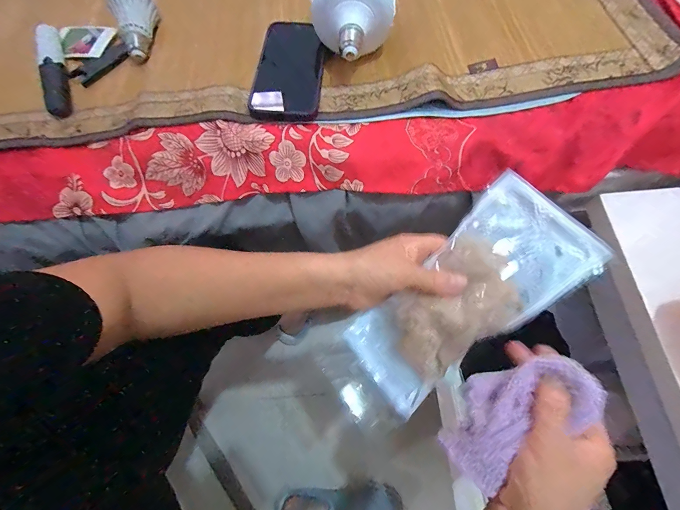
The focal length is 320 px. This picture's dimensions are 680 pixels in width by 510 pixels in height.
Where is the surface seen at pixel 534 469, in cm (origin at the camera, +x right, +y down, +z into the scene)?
(13.5, 14.8, 21.9)

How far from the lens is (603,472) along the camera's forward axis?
0.216 metres

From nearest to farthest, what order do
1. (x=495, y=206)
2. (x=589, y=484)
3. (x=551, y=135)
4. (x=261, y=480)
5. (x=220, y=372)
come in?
(x=589, y=484)
(x=495, y=206)
(x=551, y=135)
(x=261, y=480)
(x=220, y=372)

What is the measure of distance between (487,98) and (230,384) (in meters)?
0.723

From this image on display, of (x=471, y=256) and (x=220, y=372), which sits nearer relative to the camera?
(x=471, y=256)

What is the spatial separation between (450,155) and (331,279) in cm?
19.5

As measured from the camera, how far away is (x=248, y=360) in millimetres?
734

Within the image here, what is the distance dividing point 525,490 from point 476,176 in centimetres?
27.9

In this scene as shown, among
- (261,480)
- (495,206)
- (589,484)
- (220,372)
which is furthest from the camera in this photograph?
(220,372)

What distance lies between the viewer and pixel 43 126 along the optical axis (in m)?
0.371

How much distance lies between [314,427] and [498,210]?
612 mm

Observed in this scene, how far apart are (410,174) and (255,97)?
19.4 centimetres

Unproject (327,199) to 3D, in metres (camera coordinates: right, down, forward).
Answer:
(-0.015, -0.064, 0.363)

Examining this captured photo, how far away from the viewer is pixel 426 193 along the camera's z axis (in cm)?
35.5

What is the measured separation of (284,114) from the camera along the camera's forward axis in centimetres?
35.0

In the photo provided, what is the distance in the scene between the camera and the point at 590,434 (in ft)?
0.735

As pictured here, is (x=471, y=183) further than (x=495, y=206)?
Yes

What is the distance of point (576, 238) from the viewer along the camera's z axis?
27.1 cm

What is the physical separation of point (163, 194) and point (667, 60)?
587mm

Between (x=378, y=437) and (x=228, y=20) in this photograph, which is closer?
(x=228, y=20)

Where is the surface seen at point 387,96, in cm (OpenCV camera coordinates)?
(5.6, -18.4, 36.8)

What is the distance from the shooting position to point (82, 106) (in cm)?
38.0

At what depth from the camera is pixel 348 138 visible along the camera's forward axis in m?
0.349
